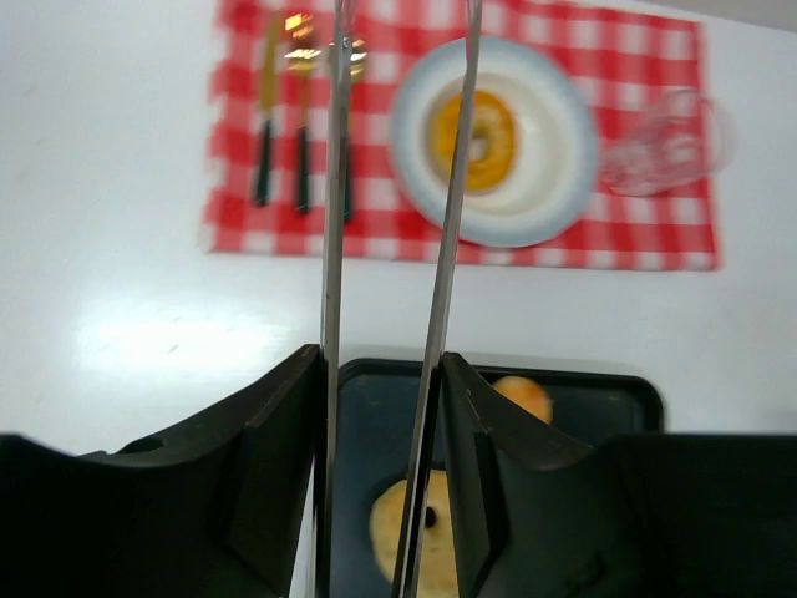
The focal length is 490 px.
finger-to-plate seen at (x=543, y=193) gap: 0.380 m
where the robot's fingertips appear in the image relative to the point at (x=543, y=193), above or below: below
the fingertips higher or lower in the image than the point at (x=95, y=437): higher
